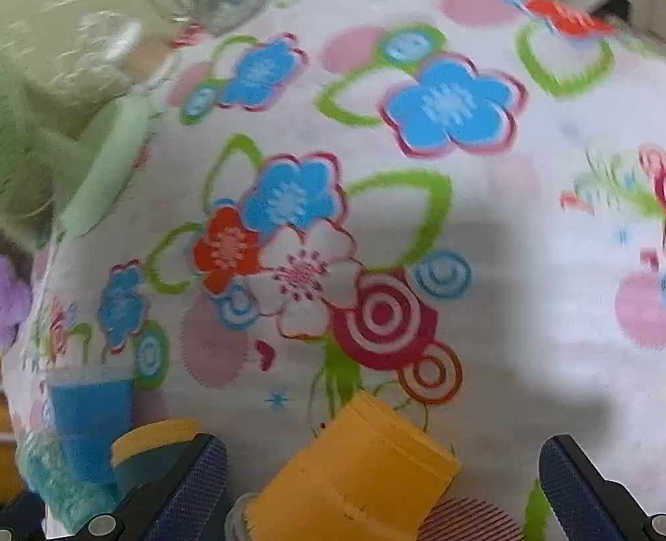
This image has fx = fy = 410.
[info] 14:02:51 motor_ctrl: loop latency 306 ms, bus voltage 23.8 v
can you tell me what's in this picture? it's a view from a gripper over a white cloth with a colorful flower pattern, with a few cup-like items near the bottom left and a pale green object at the upper left.
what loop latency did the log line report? the loop latency was 306 ms.
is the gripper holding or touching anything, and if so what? it looks like an orange-yellow cup-shaped thing is between the fingers, but i can't tell if they're touching it.
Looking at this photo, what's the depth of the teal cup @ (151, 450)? about 7.4 inches
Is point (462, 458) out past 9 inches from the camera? no
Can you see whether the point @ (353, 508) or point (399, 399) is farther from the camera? point (399, 399)
